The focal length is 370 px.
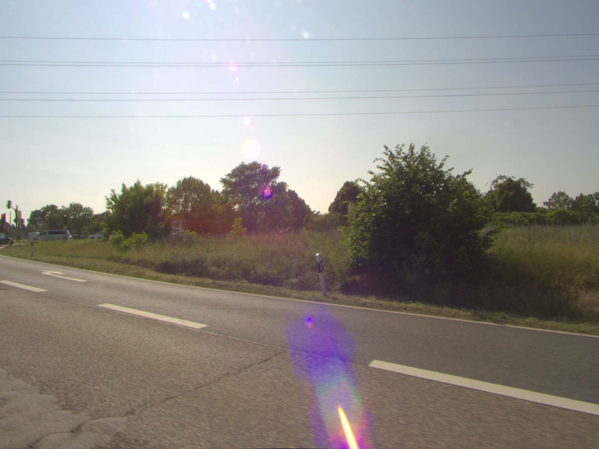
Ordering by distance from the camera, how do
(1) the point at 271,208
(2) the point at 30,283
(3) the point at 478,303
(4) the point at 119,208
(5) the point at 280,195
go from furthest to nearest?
(5) the point at 280,195 → (1) the point at 271,208 → (4) the point at 119,208 → (2) the point at 30,283 → (3) the point at 478,303

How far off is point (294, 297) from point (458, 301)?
3986mm

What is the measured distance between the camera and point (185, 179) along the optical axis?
50.1 m

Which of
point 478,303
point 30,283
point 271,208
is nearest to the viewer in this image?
point 478,303

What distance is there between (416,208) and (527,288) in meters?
3.27

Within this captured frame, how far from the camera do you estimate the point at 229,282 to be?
11.6m

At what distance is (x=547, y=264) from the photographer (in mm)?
9679

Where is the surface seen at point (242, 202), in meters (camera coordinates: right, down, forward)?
(-7.46, -2.72, 47.48)

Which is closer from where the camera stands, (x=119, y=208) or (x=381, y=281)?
(x=381, y=281)

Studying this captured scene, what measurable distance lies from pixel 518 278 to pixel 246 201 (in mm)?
40107

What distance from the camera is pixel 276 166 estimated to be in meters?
47.5

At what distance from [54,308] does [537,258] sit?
11561 millimetres

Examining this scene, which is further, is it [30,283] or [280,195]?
[280,195]

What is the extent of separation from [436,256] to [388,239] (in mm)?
1668

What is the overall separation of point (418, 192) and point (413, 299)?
277 centimetres

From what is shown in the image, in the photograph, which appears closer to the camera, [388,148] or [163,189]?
[388,148]

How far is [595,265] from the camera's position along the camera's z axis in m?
9.30

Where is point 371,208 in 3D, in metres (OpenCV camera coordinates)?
(2.26, -0.50, 11.73)

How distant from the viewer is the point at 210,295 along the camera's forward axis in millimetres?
9358

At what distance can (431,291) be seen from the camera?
985cm

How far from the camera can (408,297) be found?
988 cm

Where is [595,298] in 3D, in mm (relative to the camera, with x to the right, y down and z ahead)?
(6472, 1561, 8347)

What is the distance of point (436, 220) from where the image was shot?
9.71m
